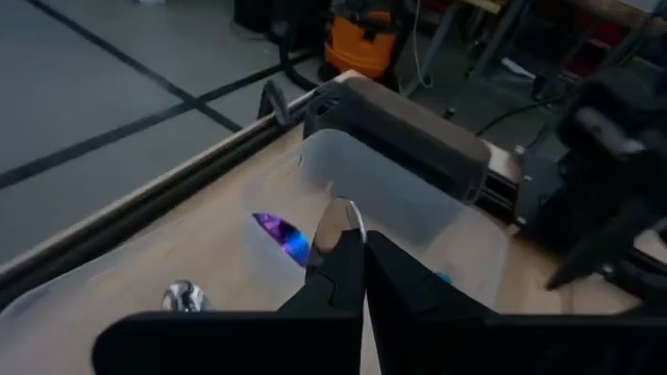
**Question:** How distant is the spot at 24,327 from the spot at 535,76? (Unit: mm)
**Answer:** The distance separating the spot at 535,76 and the spot at 24,327 is roughly 3545 millimeters.

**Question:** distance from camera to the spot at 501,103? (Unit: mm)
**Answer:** In camera coordinates, the spot at 501,103 has a depth of 2753 millimeters.

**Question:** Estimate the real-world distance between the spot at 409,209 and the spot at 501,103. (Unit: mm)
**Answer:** The vector from the spot at 409,209 to the spot at 501,103 has a length of 2839 millimeters.

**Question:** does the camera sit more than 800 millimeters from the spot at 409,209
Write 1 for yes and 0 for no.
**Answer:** 0

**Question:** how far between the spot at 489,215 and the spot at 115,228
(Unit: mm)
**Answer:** Measured point to point, the spot at 489,215 and the spot at 115,228 are 414 millimeters apart.

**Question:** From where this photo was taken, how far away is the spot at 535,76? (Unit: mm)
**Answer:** Along the camera's viewing axis, the spot at 535,76 is 2956 millimeters out.

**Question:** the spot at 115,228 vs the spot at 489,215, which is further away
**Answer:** Looking at the spot at 115,228 and the spot at 489,215, the one further back is the spot at 489,215.

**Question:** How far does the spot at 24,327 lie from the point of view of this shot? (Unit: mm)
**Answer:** The scene depth at the spot at 24,327 is 217 millimeters.

